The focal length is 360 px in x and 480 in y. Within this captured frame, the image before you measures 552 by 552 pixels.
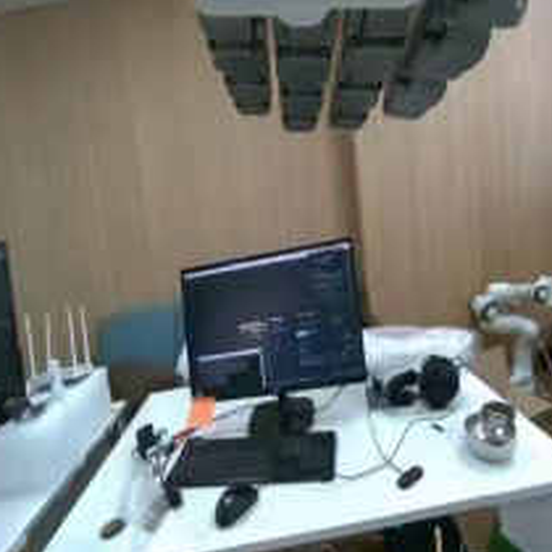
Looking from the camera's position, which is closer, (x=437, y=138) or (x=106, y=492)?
(x=106, y=492)

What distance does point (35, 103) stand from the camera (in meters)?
2.698

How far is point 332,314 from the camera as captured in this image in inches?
42.24

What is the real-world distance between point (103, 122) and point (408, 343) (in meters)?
2.521

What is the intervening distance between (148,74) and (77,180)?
807mm

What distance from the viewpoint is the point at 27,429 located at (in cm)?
101.5

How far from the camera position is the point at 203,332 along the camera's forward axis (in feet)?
3.689

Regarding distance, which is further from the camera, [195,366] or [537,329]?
[537,329]

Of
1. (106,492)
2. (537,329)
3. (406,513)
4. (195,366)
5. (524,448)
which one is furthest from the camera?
(537,329)

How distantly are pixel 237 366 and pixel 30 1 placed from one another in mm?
2771

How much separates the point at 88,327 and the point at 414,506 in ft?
8.998

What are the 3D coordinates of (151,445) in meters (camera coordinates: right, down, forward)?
(-0.381, 0.390, 1.106)

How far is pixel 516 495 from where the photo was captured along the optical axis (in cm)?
73.3

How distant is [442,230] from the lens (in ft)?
8.562

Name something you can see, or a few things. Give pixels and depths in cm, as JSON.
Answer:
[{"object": "orange slip", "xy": [201, 411], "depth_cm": 109.6}, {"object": "lit monitor", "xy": [274, 322], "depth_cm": 109.5}, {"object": "keyboard", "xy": [253, 458], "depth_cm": 95.7}]

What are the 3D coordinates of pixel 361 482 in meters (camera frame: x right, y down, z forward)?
(0.198, 0.361, 0.833)

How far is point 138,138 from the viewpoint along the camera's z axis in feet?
8.792

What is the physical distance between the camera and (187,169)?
8.824 ft
